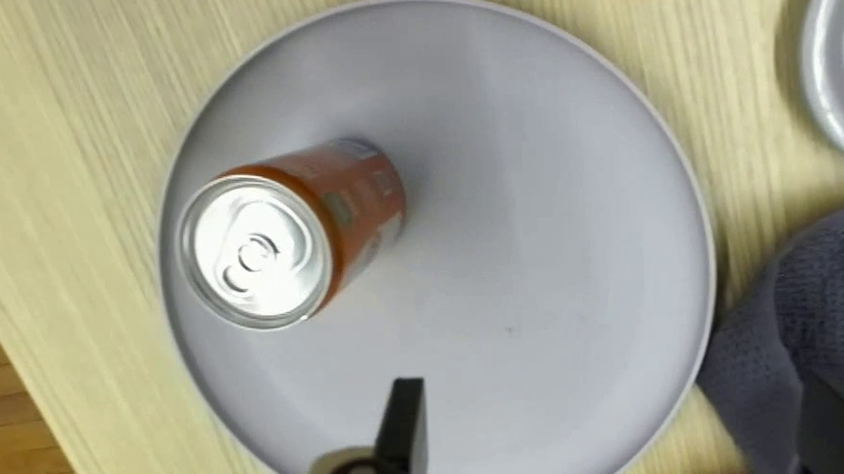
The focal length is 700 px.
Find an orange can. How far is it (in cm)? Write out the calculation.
Pixel: (288, 225)
Opposite edges: (266, 160), (325, 304)
Size in pixels = √((325 − 266)² + (304 − 160)²) = 156 px
True size ≈ 5.1 cm
Distance from the camera = focal length × true size ÷ size in pixels = 700 × 5.1 ÷ 156 = 22.9 cm
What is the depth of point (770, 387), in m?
0.291
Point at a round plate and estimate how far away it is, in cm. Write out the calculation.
Pixel: (533, 301)
Opposite edges: (164, 203), (712, 297)
Size in pixels = √((712 − 164)² + (297 − 203)²) = 556 px
True size ≈ 25.8 cm
Distance from the camera = focal length × true size ÷ size in pixels = 700 × 25.8 ÷ 556 = 32.5 cm
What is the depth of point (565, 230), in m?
0.323
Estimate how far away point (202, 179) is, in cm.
32.3
